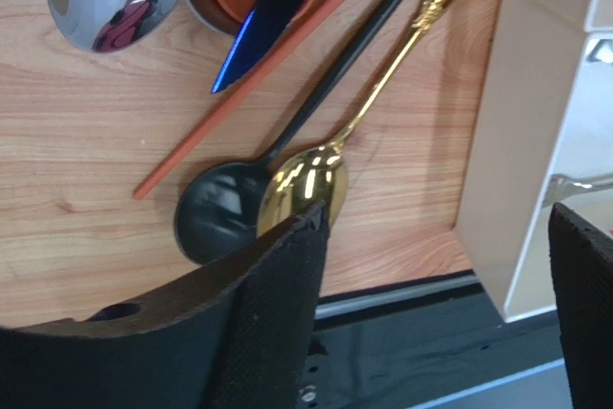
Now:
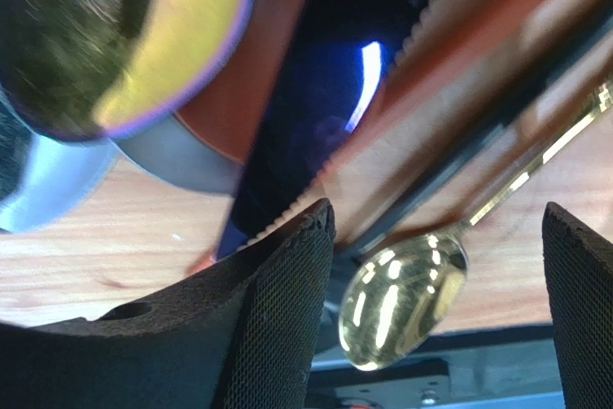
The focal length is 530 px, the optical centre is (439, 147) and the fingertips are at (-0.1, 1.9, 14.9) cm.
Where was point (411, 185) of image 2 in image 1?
[312, 93]
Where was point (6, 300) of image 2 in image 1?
out of view
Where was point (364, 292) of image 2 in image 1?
[271, 206]
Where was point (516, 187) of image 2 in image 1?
[377, 105]
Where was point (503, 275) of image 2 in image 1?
[368, 209]
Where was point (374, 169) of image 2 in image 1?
[292, 79]
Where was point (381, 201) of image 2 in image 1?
[292, 111]
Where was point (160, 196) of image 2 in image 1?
[146, 93]
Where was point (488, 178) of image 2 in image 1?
[362, 95]
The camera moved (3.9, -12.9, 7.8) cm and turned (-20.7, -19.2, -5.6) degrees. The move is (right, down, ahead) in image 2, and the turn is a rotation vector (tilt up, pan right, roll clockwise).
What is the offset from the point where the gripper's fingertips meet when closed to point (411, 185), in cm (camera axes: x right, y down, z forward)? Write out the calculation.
In image 1: (312, 93)
Lens distortion: small
Corrected for the turn = (312, 93) rotated by (20.7, 19.2, 5.6) degrees = (506, -120)
Disparity in y = -120 - 185 = -305 px
Pixels from centre = -120 - 147 = -267 px
Depth = (focal length * move down - pixels from centre * move ahead) / disparity = (530 * (-12.9) - (-267) * 7.8) / (-305) = (-6837 - (-2082.6)) / (-305) = -4754.4 / (-305) = 15.6 cm
Right of the camera = (x - centre x) * depth / focal length = (411 - 439) * 15.6 / 530 = -0.8 cm
Down from the camera = (y - centre y) * depth / focal length = (185 - 147) * 15.6 / 530 = 1.1 cm
From the fingertips = (right, down, depth) - fingertips = (-0.8, 1.1, 15.6) - (-0.1, 1.9, 14.9) = (-0.7, -0.8, 0.7) cm
Would the fingertips close on that exact spot? maybe
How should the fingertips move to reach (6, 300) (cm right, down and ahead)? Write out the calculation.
In image 1: out of view, so can't triangulate
Estimated depth ≈ 19.3 cm
Right of the camera ≈ -16.0 cm
Down from the camera ≈ 5.7 cm
From the fingertips = (right, down, depth) - fingertips = (-16.0, 5.7, 19.3) - (-0.1, 1.9, 14.9) = (-15.9, 3.8, 4.4) cm
Would the fingertips close on that exact spot? no
